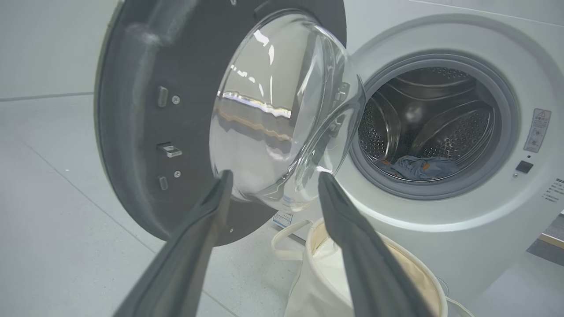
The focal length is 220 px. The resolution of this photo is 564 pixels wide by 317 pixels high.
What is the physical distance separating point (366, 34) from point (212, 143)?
436 millimetres

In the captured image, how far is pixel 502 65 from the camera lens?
1.276 ft

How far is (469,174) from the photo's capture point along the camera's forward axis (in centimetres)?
47.9

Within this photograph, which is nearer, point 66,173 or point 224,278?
point 224,278

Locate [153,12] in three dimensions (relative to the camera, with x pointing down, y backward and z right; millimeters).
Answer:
(-105, -157, -95)

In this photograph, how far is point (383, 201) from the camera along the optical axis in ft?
1.948

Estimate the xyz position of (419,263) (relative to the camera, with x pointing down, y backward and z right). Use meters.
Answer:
(0.268, -0.513, 0.335)

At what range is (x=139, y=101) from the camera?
15.8cm

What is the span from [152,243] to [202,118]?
0.639 m

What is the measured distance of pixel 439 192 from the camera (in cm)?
51.9

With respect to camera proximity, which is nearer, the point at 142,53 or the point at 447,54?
the point at 142,53

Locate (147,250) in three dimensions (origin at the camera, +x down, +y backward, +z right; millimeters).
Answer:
(293, -641, -400)

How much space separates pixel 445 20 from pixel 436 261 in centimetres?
57.1

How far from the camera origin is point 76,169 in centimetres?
90.2

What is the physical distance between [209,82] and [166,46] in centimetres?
4.8

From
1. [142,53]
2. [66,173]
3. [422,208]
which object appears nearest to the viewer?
[142,53]

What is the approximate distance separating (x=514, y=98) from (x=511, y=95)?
0.036ft

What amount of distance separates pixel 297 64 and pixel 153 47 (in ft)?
0.469

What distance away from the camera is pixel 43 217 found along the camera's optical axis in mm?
658

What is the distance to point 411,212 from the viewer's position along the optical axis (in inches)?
22.24

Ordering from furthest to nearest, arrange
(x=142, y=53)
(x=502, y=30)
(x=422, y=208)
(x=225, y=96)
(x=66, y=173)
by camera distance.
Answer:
(x=66, y=173) > (x=422, y=208) > (x=502, y=30) > (x=225, y=96) > (x=142, y=53)

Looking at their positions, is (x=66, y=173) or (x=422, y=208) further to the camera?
(x=66, y=173)

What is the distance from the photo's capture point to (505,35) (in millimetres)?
368
